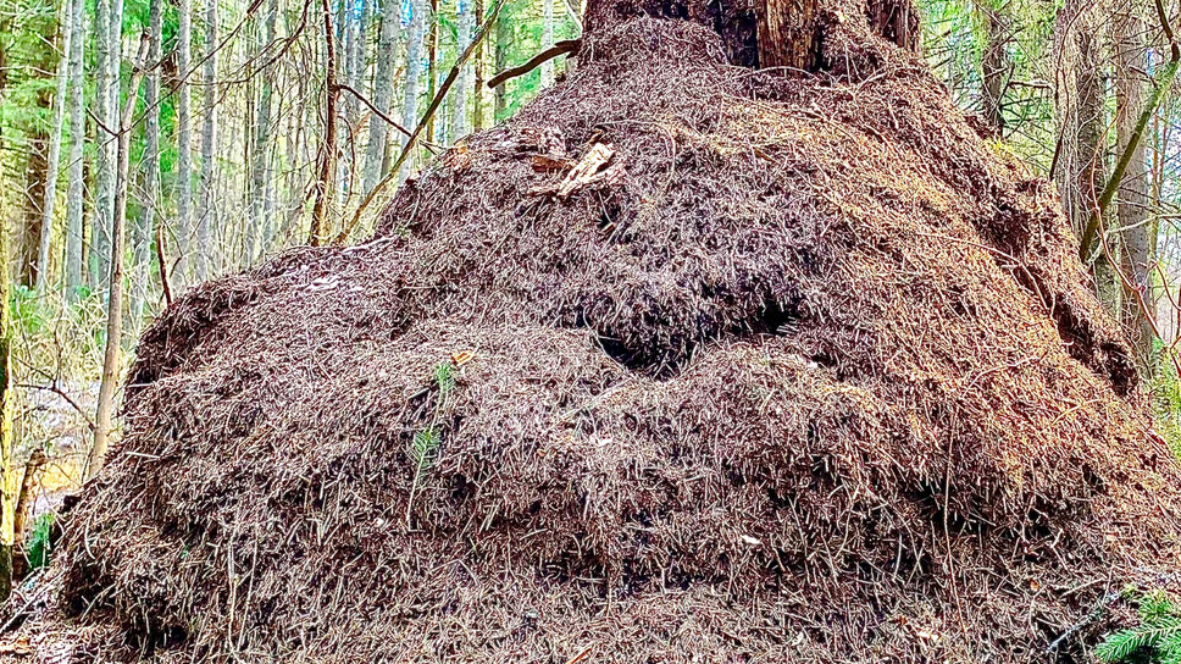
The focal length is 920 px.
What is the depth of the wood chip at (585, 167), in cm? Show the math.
Edges: (607, 144), (561, 199)
Actual size ≈ 23.3 cm
Apparent size = √((607 − 561)² + (199 − 144)²) = 72 px
Distance = focal length × actual size ÷ apparent size = 920 × 23.3 ÷ 72 = 297.7 cm
